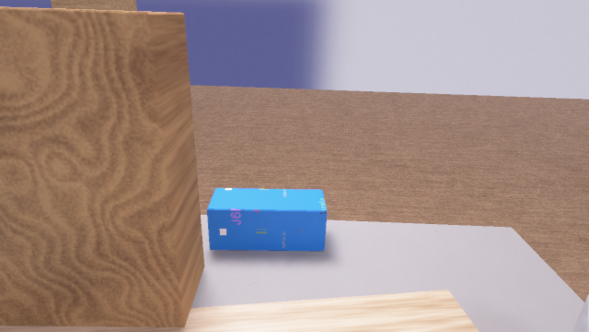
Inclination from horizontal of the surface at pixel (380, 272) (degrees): 0
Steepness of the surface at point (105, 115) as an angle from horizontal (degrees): 90
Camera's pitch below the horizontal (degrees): 23
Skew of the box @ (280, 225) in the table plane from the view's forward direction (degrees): 88
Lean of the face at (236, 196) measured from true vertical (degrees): 90
